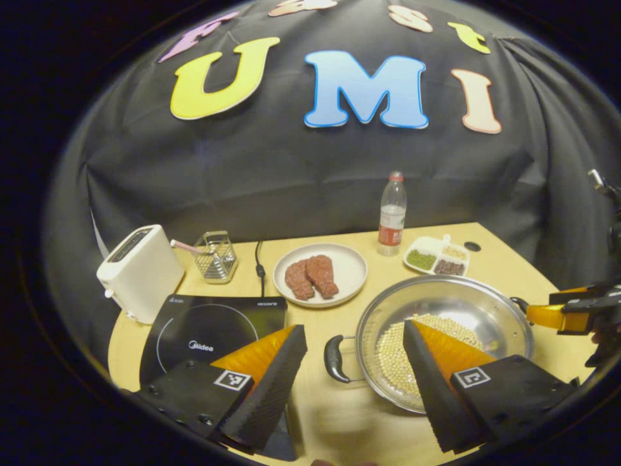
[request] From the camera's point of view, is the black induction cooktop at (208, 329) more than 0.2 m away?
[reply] Yes
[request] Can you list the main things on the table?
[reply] Toaster, metal utensil holder, cooktop, plate of meat, bottle, divided dish, metal pan
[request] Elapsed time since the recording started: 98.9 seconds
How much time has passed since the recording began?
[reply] 98.9 seconds
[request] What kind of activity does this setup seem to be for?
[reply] Cooking or preparing food
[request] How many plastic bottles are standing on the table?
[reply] One
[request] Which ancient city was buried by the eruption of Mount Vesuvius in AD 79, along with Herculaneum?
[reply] Pompeii
